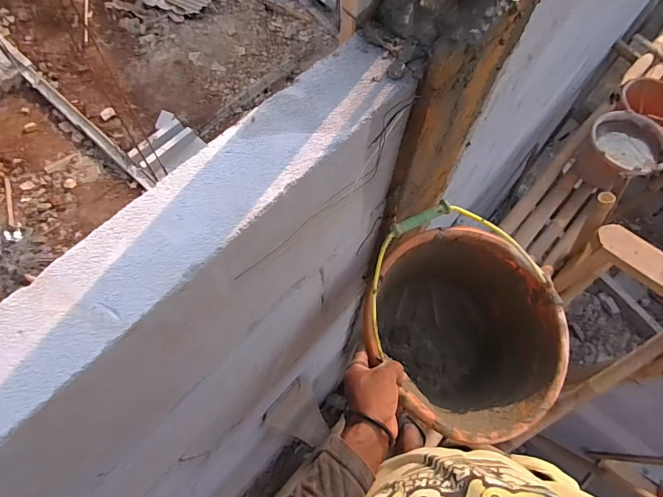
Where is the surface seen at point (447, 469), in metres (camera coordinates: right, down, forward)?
(0.105, 0.201, 0.364)

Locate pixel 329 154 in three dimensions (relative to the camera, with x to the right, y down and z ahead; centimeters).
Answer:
(-0.1, -7.1, 30.2)

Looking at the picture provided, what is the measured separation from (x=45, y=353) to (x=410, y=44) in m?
0.35

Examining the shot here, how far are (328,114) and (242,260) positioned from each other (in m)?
0.13

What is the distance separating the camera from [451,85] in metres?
0.35

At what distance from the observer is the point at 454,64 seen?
0.33m

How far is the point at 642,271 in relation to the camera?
1.23 meters

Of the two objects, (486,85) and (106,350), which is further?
(486,85)

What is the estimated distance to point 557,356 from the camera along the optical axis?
0.55 m

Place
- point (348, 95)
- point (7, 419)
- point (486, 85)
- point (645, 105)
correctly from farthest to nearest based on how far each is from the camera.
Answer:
1. point (645, 105)
2. point (486, 85)
3. point (348, 95)
4. point (7, 419)

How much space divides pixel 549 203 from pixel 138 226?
1.74 meters

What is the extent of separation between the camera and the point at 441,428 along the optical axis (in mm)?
509

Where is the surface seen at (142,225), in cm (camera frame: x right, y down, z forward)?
(-12.8, -1.6, 27.1)

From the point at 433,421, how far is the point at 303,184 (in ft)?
1.22

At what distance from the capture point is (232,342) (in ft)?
1.36

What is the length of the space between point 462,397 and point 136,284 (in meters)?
0.58

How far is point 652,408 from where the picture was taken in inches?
72.20

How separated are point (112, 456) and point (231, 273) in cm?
22.3

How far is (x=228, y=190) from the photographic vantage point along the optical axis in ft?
0.93

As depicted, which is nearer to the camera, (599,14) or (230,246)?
(230,246)

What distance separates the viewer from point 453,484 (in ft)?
1.12

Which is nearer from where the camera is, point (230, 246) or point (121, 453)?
point (230, 246)

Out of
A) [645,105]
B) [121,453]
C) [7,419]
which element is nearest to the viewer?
[7,419]
